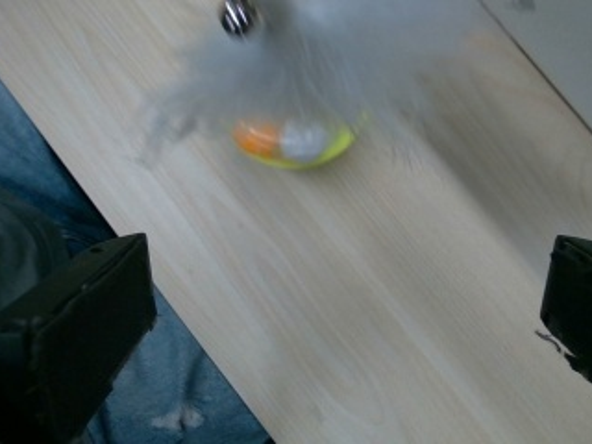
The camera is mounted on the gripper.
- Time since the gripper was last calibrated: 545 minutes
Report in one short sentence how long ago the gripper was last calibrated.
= The gripper was last calibrated 545 minutes ago.
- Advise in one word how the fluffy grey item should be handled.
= Gently
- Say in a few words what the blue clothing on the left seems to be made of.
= Denim fabric
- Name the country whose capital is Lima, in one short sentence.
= Lima is the capital of Peru.
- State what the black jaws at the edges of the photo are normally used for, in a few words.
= Gripping and holding objects
- camera to the surface at (74, 73) distance pls
In cm, please. A rough figure will do. Just the number.
= 28
- Checking: how far is the spot located at (295, 141) from my camera right now, in cm? A rough figure will do. Just the number.
= 25
- Tell me the distance between the camera and the surface at (511, 189). In cm, please. A rough figure will do. Just the number.
= 24
